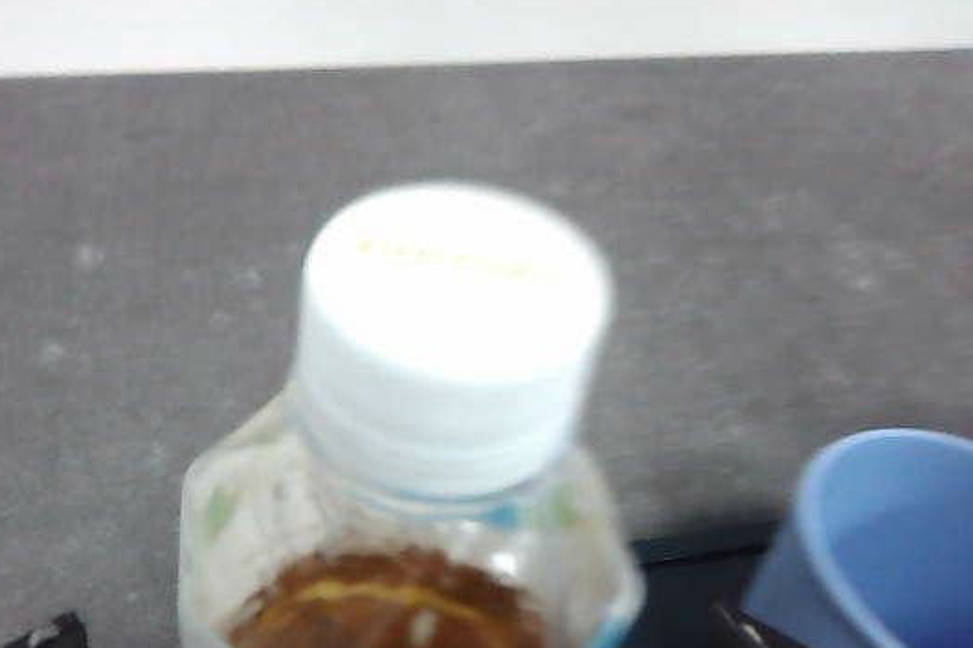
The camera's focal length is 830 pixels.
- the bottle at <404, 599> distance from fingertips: 0.5 cm.
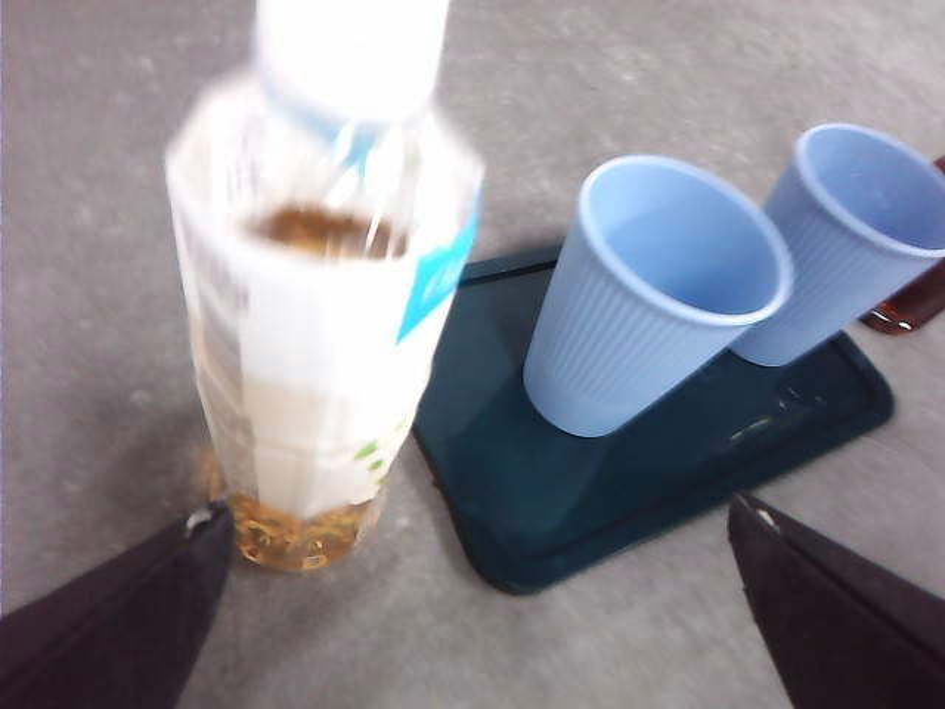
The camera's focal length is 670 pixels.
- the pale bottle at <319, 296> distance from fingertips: 5.3 cm.
